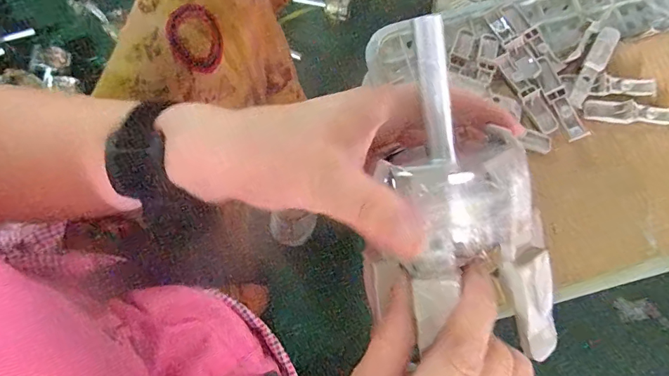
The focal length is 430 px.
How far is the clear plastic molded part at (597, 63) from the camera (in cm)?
45.3
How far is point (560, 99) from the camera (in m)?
0.44
